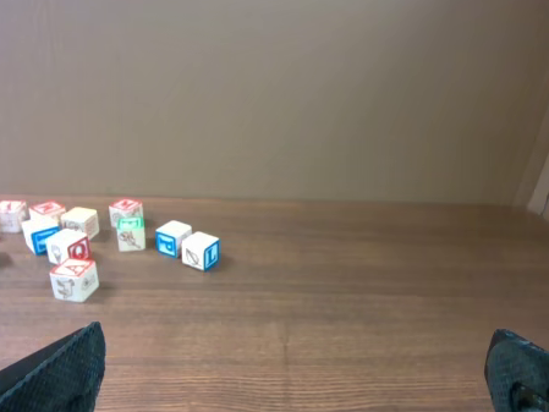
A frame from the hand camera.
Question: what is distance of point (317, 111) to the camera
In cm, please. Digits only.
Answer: 58.7

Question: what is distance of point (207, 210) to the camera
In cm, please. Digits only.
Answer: 59.3

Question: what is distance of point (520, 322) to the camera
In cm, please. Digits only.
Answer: 40.2

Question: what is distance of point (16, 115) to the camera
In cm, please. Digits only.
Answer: 55.6

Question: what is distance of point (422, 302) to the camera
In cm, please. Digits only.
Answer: 42.3

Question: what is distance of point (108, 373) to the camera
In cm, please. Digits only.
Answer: 32.0

